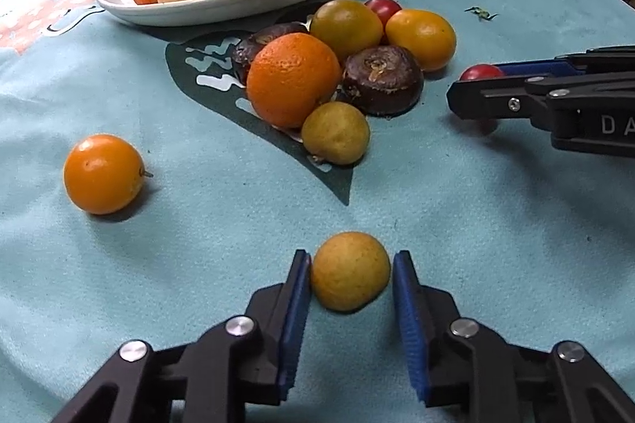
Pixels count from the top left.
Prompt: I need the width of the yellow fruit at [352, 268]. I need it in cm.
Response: 2.7 centimetres

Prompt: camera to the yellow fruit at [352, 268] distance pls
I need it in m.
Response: 0.109 metres

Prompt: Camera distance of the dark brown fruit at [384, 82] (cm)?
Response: 16.9 centimetres

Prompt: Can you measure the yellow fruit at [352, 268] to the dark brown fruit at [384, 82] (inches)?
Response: 3.8 inches

